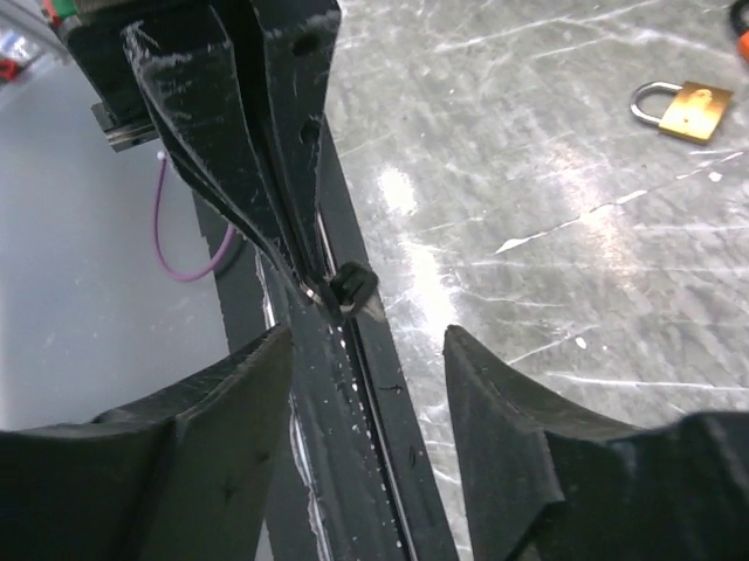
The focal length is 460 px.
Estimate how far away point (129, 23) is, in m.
0.097
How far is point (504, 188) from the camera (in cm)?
36.3
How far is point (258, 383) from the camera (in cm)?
11.1
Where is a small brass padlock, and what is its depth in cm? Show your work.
Location: (693, 116)
Endpoints: (632, 94), (720, 118)
Span in pixels = √((720 - 632)² + (118 - 94)²) = 91 px
Physical span ≈ 5.9 cm
Distance from the camera = focal length × physical span / span in pixels = 460 × 5.9 / 91 = 29.8 cm
